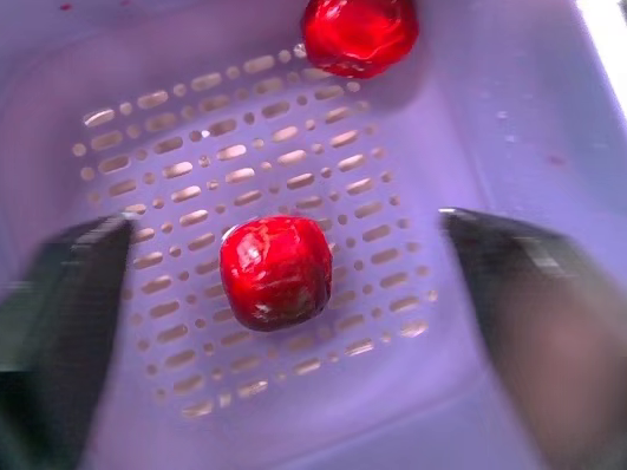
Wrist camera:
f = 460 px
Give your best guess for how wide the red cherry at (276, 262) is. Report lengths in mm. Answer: About 31 mm.
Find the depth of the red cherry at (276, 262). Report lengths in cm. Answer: About 12.2 cm.
